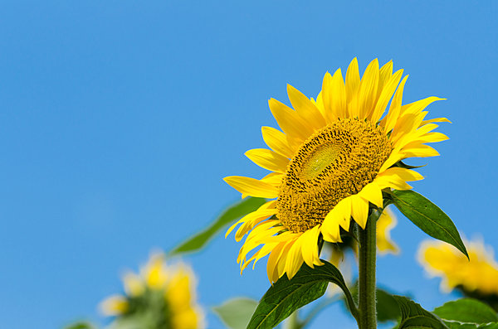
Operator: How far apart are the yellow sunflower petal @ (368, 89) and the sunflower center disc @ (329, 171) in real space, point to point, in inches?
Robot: 2.8in
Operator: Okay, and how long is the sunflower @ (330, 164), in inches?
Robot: I'd say 7.5in.
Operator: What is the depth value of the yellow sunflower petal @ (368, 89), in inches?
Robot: Maybe 25.0in.
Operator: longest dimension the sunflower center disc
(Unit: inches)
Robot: Roughly 4.0in at its longest.
